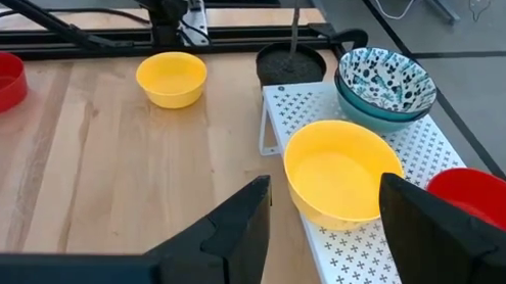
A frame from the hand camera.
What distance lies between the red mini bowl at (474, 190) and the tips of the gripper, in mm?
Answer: approx. 308 mm
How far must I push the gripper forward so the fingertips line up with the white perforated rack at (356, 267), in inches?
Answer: approx. 5.7 in
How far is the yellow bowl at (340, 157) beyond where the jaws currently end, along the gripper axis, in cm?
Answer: approx. 24.8 cm
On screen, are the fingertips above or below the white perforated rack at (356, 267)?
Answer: above
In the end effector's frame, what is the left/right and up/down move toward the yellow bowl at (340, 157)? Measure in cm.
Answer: 4.6 cm right, then 10.6 cm down
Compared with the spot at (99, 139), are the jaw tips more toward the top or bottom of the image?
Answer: bottom
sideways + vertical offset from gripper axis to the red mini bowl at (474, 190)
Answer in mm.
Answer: 185 mm right, then 127 mm down
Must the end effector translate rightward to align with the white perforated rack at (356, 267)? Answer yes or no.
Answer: yes
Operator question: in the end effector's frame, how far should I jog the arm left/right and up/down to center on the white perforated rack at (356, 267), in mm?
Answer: 49 mm right, then 168 mm down
